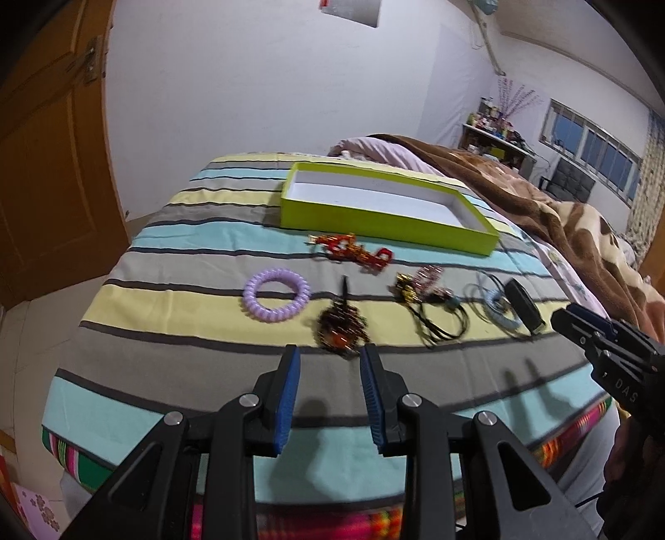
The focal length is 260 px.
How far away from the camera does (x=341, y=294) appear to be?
8.27 inches

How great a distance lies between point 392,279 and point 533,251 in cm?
48.3

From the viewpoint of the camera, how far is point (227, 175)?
0.377m

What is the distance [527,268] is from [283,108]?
1.349m

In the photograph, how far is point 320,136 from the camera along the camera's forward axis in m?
1.352

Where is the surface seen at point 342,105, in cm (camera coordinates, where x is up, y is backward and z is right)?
(108.1, -126.3, 8.5)

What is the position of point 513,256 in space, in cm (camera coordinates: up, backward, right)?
(4.4, -31.0, 28.0)

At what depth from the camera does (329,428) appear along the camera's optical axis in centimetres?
12.8

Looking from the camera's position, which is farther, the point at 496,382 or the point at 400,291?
the point at 400,291

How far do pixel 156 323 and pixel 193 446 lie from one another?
133 millimetres

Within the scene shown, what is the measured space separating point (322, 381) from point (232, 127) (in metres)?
1.342

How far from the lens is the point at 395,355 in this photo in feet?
0.562

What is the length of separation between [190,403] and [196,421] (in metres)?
0.071

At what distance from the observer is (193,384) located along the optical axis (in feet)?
0.439

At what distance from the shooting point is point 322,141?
4.528 ft

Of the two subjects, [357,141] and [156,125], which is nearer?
[357,141]

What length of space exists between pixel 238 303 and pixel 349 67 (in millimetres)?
1585

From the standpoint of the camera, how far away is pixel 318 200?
0.333 meters

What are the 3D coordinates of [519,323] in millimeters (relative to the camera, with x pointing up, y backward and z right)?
(-39, -204, 194)

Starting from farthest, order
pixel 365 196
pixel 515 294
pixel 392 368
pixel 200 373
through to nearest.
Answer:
pixel 365 196 → pixel 515 294 → pixel 392 368 → pixel 200 373

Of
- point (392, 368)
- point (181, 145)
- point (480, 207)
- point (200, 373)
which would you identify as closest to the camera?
point (200, 373)

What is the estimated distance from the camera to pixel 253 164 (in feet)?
1.413

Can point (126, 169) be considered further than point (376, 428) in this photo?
Yes
